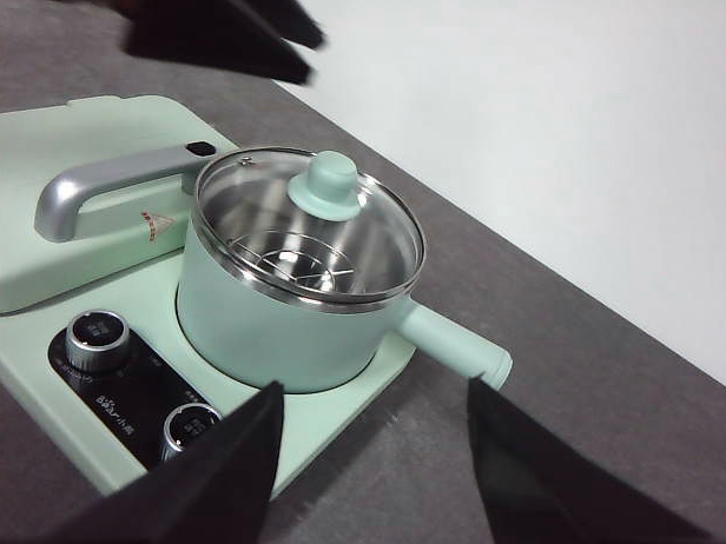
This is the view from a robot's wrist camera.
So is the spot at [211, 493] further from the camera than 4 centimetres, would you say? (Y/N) Y
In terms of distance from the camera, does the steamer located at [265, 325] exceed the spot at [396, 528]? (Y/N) N
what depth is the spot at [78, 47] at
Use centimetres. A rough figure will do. Approximately 71 centimetres.
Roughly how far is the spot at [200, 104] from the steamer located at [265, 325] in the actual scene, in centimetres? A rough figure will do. The distance is about 51 centimetres.
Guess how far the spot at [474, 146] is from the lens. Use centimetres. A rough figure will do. I'd say 71 centimetres.
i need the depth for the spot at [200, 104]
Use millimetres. Maybe 717 millimetres.
